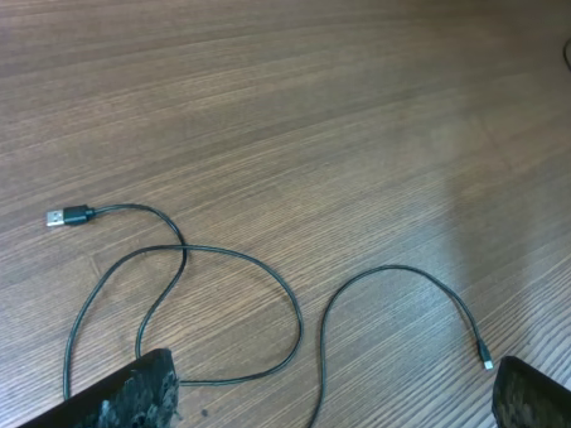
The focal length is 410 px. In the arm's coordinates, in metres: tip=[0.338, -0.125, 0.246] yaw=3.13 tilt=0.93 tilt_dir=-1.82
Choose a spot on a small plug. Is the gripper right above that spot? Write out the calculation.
Small plug: pixel (76, 215)
Spot straight below the gripper: (238, 403)
Offset right in the image ≈ -0.145 m
Offset up in the image ≈ 0.135 m
Image right, in the arm's axes = (cos(yaw), sin(yaw)) = (cos(3.13), sin(3.13)) = (-1.000, 0.012)
Image up, in the arm's axes = (-sin(yaw), cos(yaw)) = (-0.012, -1.000)
Move = offset right × image right + offset up × image up = -0.145 × (-1.000, 0.012) + 0.135 × (-0.012, -1.000) = (0.143, -0.137) m
New position = tip + move = (0.338, -0.125) + (0.143, -0.137) = (0.481, -0.262) m
Length of the move = √(0.143² + (-0.137)²) = 0.198 m
Lined up (within 0.02 m)? 0.198 ≥ 0.02, so no
